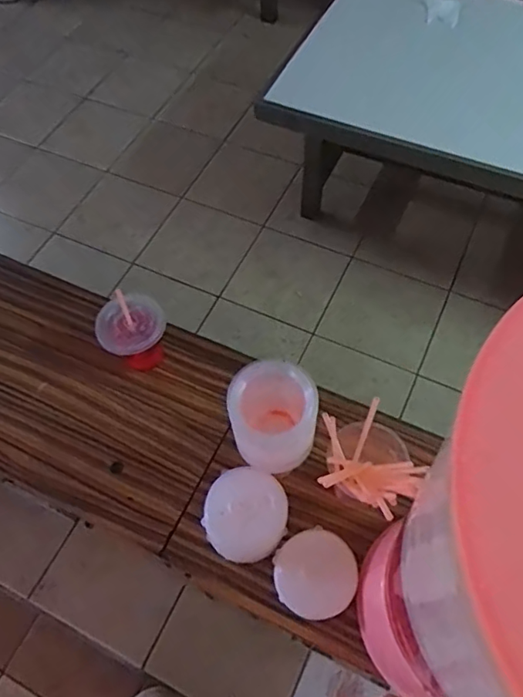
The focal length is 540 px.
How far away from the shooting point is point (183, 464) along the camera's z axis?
2.357ft

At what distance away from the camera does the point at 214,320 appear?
1.475 meters

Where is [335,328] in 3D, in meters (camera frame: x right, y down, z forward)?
(0.205, -0.056, 1.487)

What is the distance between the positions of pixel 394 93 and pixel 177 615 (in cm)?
135.1

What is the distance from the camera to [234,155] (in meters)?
1.731

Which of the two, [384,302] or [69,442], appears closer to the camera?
[69,442]

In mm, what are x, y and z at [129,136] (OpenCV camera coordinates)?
(-432, -699, 1771)

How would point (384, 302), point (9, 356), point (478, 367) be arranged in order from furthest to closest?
point (384, 302)
point (9, 356)
point (478, 367)

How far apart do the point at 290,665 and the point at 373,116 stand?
4.256 ft

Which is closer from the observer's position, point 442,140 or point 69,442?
point 69,442

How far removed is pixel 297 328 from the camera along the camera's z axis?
148.8 cm

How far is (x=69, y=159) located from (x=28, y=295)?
1083 millimetres

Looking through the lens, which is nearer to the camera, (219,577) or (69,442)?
(219,577)

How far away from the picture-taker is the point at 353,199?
1629mm

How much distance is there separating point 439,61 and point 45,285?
3.730 ft

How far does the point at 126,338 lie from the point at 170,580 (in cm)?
69.5

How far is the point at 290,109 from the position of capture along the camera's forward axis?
128.1cm

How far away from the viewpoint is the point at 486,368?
0.746ft

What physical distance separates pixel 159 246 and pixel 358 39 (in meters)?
0.761

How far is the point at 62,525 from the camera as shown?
4.036 feet

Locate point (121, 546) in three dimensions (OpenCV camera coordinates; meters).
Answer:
(-0.315, 0.445, 1.211)

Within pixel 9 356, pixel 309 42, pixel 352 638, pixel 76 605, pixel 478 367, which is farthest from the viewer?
pixel 309 42

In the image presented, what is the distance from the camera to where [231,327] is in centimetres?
147.5
